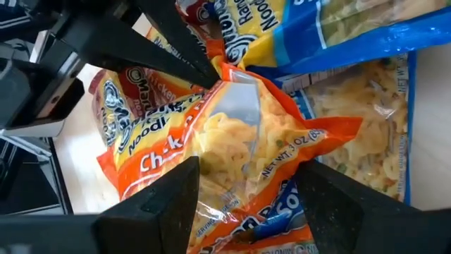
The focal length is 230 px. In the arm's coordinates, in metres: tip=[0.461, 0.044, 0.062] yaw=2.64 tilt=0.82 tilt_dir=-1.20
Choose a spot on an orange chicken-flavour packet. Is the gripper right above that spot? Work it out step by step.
Orange chicken-flavour packet: at (232, 141)
Spot straight below the gripper: (246, 166)
Gap right in the picture ≈ 0.002 m
Gap up in the picture ≈ 0.011 m
Picture right, in the arm's axes = (cos(yaw), sin(yaw)) = (cos(2.64), sin(2.64)) = (-0.877, 0.481)
Picture up, in the arm's axes = (-sin(yaw), cos(yaw)) = (-0.481, -0.877)
Move = gap right × picture right + gap up × picture up = 0.002 × (-0.877, 0.481) + 0.011 × (-0.481, -0.877) = (-0.007, -0.009) m
Target = tip + move = (0.461, 0.044) + (-0.007, -0.009) = (0.454, 0.035) m
Distance to move = √((-0.007)² + (-0.009)²) = 0.011 m
Lined up (within 0.02 m)? 0.011 < 0.02, so yes
